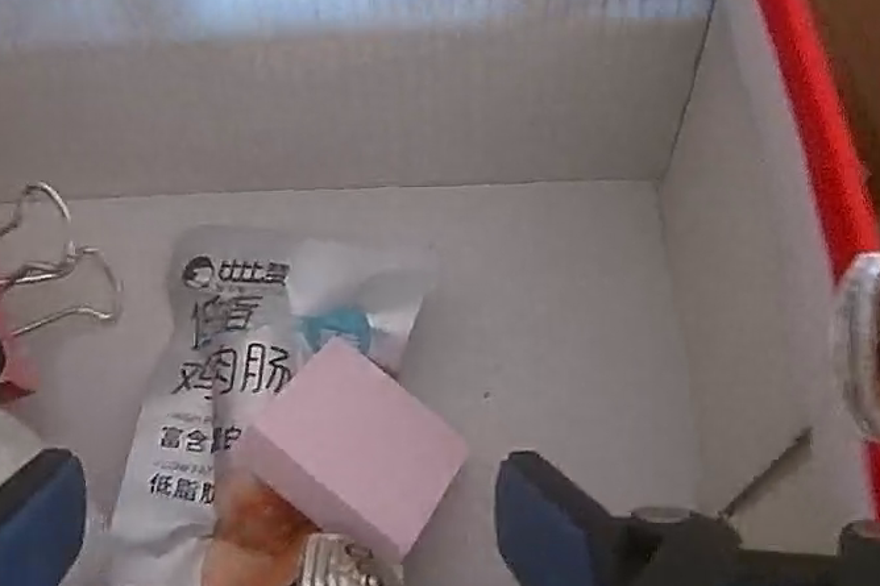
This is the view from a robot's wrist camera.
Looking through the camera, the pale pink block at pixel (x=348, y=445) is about 8.0 inches away.
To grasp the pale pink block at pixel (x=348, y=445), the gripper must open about 1.6 inches.
